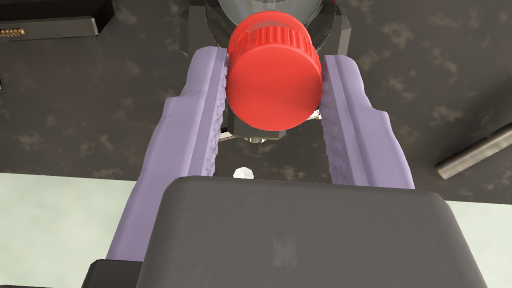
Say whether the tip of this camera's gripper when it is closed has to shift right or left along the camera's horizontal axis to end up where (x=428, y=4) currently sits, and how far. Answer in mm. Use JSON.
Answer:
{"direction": "right", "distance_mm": 168}

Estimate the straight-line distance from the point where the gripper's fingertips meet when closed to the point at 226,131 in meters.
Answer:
0.275

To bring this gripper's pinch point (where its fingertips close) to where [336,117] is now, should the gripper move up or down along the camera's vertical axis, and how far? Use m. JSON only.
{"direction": "down", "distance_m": 0.018}

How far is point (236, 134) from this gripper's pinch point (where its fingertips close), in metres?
0.234

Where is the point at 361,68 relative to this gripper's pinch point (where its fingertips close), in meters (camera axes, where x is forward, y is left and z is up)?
(0.351, -0.110, 0.058)

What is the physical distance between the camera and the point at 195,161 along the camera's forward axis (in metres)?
0.107

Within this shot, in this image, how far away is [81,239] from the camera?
1.532m

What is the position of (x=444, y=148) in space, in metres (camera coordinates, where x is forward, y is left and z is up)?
(0.575, -0.230, -0.005)

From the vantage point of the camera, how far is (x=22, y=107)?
0.557 metres

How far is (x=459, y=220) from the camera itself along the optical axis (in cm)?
144.5

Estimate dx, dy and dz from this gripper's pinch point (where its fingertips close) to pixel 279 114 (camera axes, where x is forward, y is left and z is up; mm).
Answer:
(-6, -2, -15)

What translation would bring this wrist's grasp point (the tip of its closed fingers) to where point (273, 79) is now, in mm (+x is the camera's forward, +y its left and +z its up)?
(-13, 1, -4)

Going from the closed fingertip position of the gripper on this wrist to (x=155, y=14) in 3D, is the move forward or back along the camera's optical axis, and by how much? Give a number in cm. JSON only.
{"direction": "forward", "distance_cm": 32.3}

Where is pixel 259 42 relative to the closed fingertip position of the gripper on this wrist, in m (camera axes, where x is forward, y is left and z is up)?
(-0.017, 0.005, 0.007)

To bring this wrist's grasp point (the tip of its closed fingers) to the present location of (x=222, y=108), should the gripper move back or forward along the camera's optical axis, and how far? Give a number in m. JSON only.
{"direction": "back", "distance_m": 0.022}

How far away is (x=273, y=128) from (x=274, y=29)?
0.110ft

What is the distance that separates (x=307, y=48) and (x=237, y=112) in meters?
0.032

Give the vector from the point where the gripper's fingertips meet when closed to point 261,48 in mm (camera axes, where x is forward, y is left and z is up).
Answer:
(-19, 5, 5)

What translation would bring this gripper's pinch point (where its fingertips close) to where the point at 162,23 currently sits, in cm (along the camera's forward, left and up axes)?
(32.8, 10.5, 10.1)

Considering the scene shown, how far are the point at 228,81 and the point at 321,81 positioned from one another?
0.030 meters
